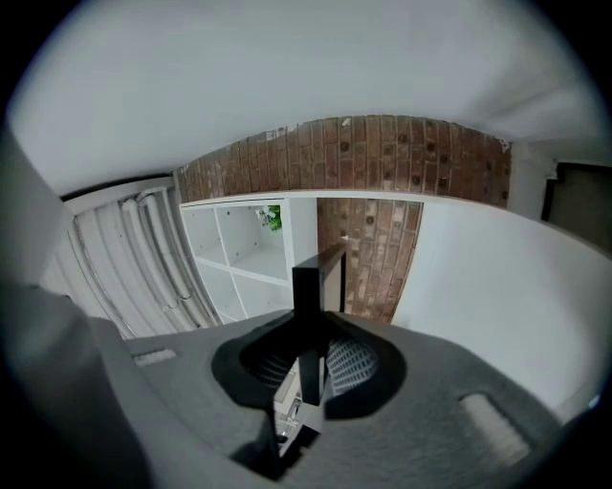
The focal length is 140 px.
Which one is more distant from the lens: point 436,186 or point 371,287?
1) point 371,287
2) point 436,186
1) point 371,287

Which one is more distant from the lens: point 343,229 or point 265,223?
1) point 265,223
2) point 343,229
2) point 343,229

What depth does the camera see point 349,228 at?
1) 68 cm
2) 38 cm
3) 119 cm
1) 68 cm

Based on this photo, what's the distance between point 371,287 and point 349,228?
1) 58 cm
2) 36 cm
3) 93 cm
2) 36 cm

So is point 416,191 further from the camera than 31 cm, would you say?
1) No
2) Yes
2) Yes

